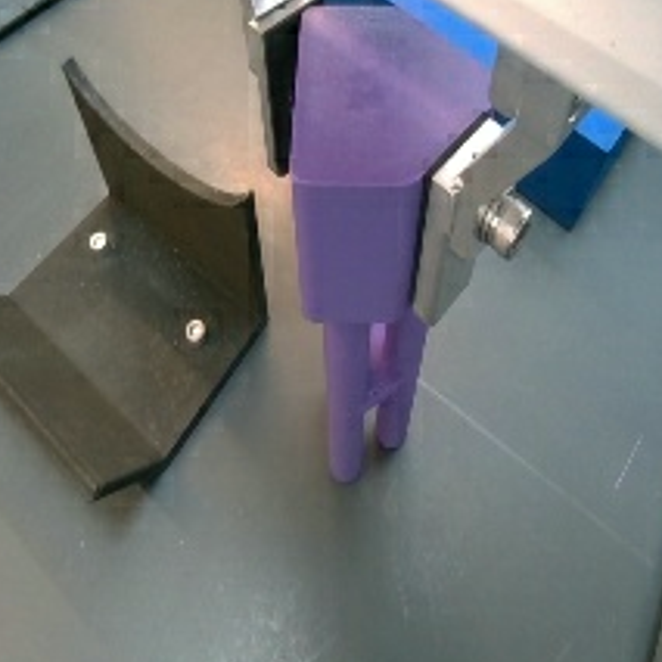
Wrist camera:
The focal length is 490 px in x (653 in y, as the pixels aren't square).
between the spot at pixel (309, 278) and the spot at pixel (557, 551) which is further from camera
the spot at pixel (557, 551)
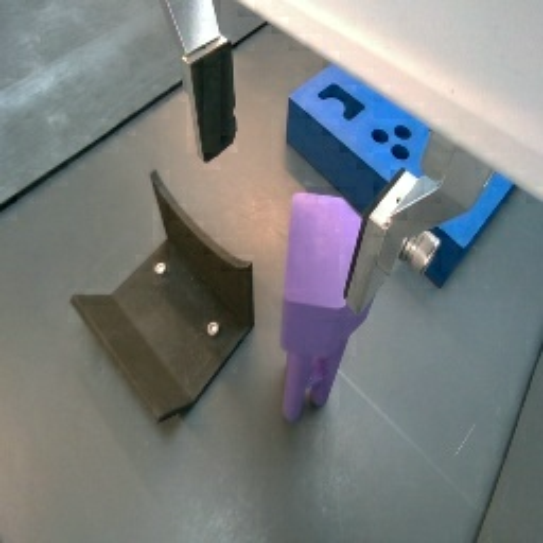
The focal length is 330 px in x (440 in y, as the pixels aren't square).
between the spot at pixel (83, 62) and the spot at pixel (336, 488) which is further from camera
the spot at pixel (83, 62)
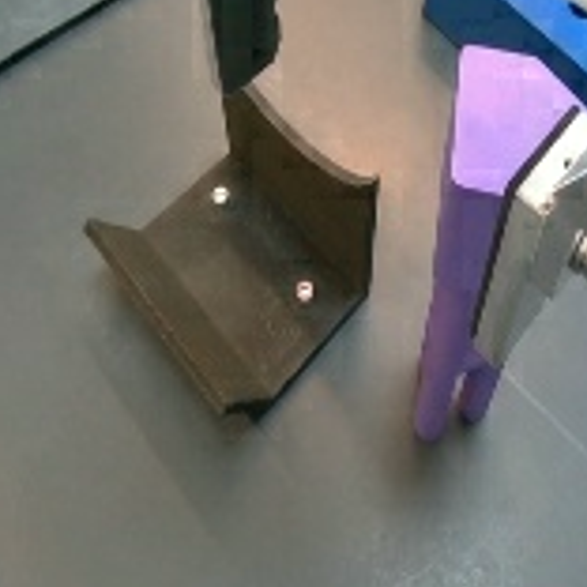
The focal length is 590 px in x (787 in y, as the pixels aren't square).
between the spot at pixel (65, 43) and the spot at pixel (235, 20) which is further from camera
the spot at pixel (65, 43)
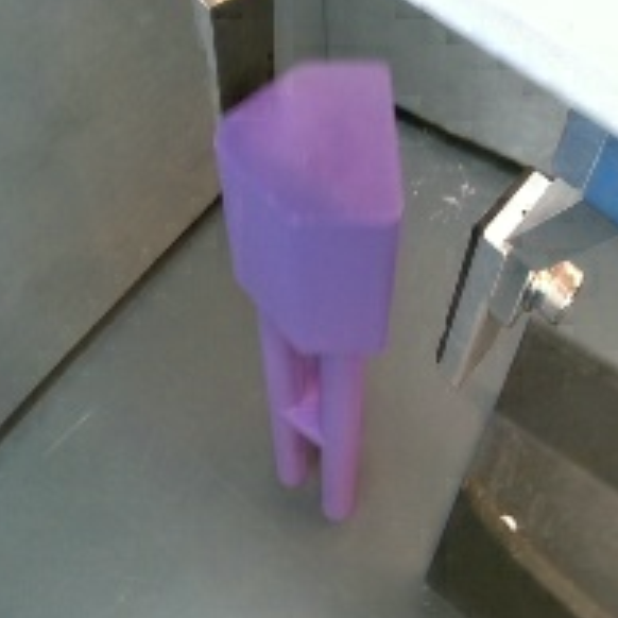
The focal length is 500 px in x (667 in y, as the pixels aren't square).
between the spot at pixel (129, 234) and the spot at pixel (492, 594) which is further from camera
the spot at pixel (129, 234)
